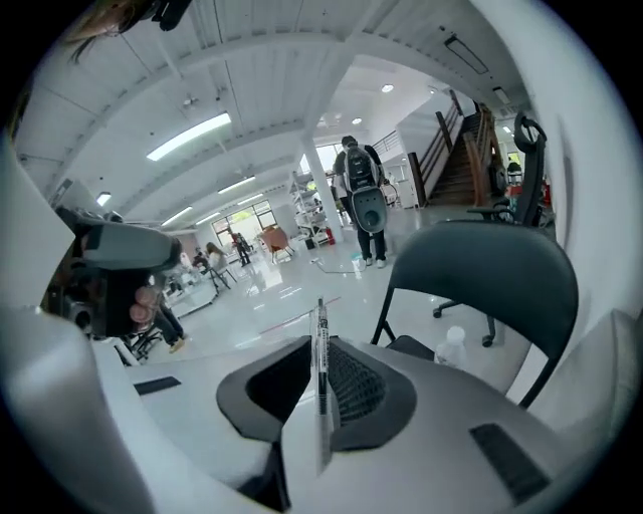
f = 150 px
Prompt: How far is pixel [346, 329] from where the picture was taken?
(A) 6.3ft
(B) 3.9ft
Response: B

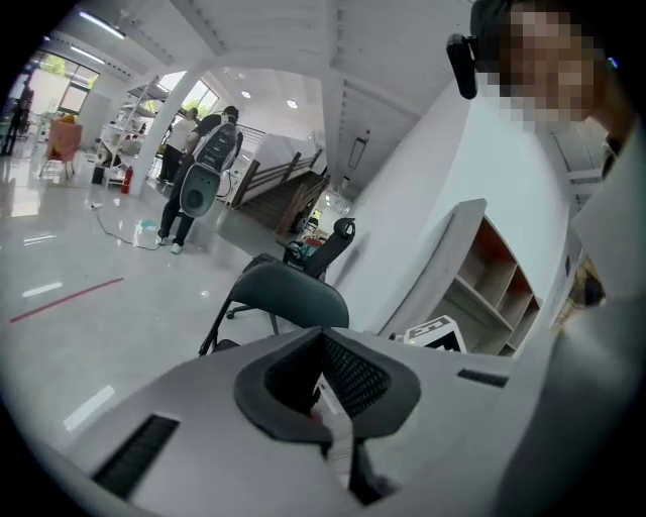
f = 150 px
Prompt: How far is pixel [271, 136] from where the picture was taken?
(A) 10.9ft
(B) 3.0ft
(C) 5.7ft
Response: A

